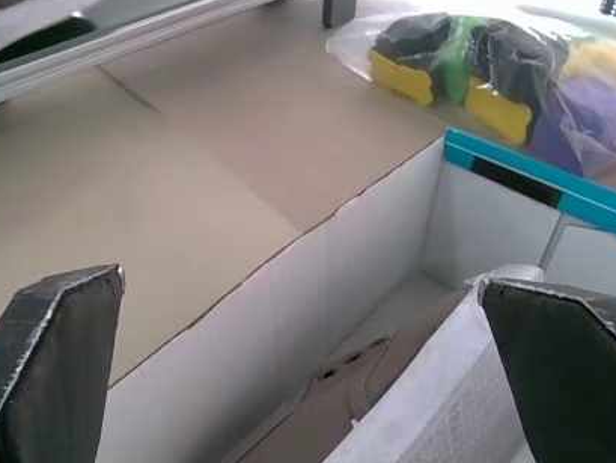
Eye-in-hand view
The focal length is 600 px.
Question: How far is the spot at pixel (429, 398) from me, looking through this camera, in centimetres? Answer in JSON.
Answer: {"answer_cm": 20.4}

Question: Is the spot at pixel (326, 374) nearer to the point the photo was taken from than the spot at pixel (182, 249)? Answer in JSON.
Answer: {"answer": true}

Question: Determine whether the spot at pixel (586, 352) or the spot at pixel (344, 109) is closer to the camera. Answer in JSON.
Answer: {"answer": "spot at pixel (586, 352)"}

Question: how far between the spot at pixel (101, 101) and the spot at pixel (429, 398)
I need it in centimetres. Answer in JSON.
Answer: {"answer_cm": 41.2}

